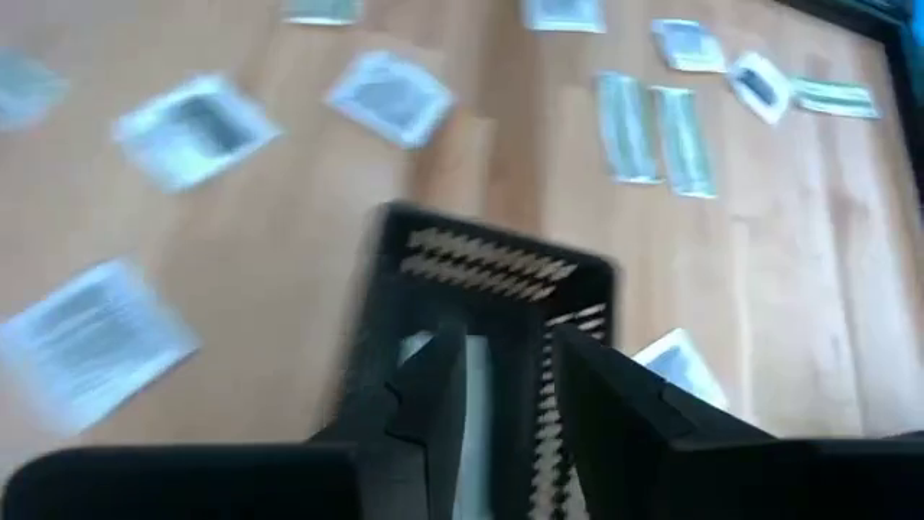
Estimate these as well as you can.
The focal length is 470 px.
(1) A curtain drawn across the picture starting from the right side would cover which first, the square white packet at [199, 127] or the green-and-white strip packet at [682, 130]?
Solution: The green-and-white strip packet.
(2) Interpolating halfway from the square white packet at [199, 127] toward the green-and-white strip packet at [682, 130], is the new point to the right or left of where you started?
Solution: Right.
